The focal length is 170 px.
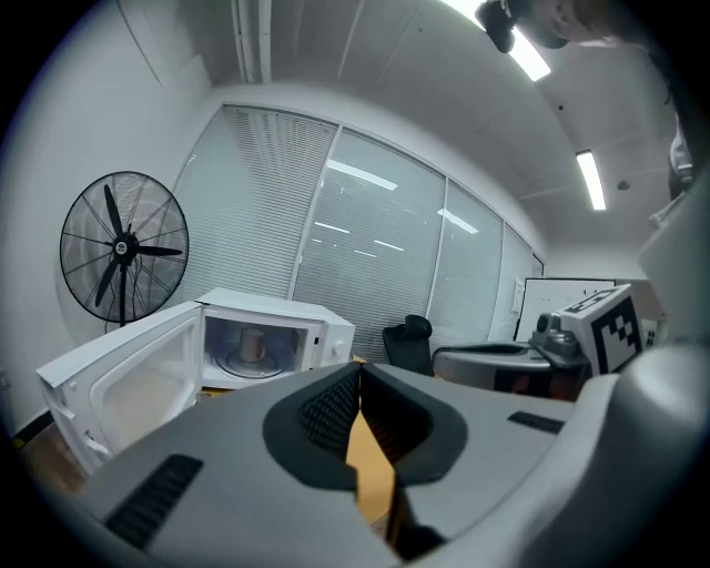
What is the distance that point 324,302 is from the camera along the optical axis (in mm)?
1115

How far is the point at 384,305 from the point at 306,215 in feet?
2.795

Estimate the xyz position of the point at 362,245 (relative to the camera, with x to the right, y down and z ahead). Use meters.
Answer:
(0.035, -0.272, 1.182)

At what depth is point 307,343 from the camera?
1.557 feet

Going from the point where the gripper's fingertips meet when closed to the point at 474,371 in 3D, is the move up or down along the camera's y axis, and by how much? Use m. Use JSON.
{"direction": "down", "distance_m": 0.022}

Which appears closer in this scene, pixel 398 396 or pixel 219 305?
pixel 398 396

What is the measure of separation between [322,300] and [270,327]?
1.669 ft

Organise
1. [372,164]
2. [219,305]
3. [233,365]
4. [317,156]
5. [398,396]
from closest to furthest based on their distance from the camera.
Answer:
[398,396] < [219,305] < [233,365] < [317,156] < [372,164]

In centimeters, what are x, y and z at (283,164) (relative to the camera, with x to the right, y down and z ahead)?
(-52.5, -84.7, 98.9)

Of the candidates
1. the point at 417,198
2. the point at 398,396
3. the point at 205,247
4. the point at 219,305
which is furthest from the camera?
the point at 417,198

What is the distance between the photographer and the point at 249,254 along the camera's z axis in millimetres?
958

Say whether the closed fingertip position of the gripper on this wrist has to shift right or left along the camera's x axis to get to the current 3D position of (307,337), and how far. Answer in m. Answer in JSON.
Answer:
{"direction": "left", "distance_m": 0.155}

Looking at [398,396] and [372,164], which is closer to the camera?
[398,396]

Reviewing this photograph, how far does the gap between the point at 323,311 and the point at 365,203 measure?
91.4 centimetres

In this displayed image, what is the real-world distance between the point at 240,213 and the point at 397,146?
4.610 feet

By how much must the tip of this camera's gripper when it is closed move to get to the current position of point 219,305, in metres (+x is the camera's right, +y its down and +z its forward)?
(-0.342, 0.000, 0.226)

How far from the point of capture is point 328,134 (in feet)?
3.515

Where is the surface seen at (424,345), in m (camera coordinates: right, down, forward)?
(0.514, 0.477, 1.195)

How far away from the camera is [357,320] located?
1.189 m

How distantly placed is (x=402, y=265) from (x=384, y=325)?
1.598ft

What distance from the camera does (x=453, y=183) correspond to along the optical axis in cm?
145.6

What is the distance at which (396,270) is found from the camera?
127.1cm

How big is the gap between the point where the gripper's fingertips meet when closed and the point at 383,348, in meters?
1.253

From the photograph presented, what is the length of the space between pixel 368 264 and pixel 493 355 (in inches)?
43.39

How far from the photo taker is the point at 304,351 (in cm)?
47.4

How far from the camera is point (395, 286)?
127.3 cm
